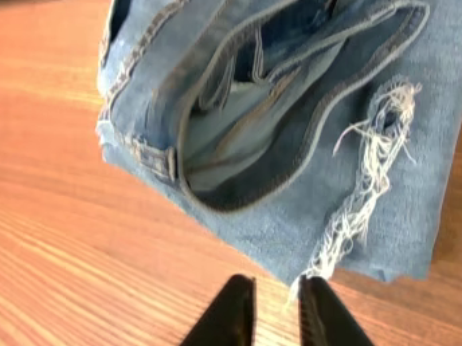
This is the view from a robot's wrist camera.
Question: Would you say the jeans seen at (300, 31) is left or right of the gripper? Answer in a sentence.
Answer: The jeans seen at (300, 31) is positioned to the gripper's right.

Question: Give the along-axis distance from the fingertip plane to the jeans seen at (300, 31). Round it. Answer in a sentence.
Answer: The remaining forward travel before the fingers are even with the jeans seen at (300, 31) is 0.16 m.

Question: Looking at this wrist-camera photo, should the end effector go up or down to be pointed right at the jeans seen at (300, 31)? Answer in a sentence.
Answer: The gripper, to aim squarely at the jeans seen at (300, 31), must move in the image up.

